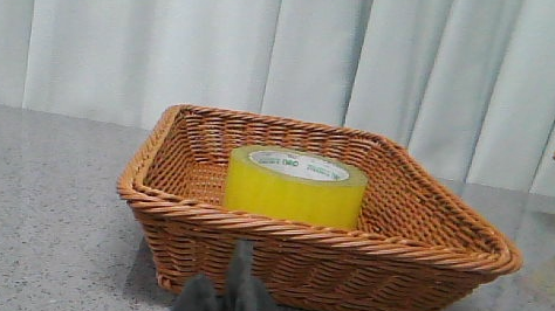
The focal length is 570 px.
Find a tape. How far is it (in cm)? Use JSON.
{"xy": [273, 181], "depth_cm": 41.6}
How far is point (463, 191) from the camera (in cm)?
76.1
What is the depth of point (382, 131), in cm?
78.9
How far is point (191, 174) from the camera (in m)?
0.571
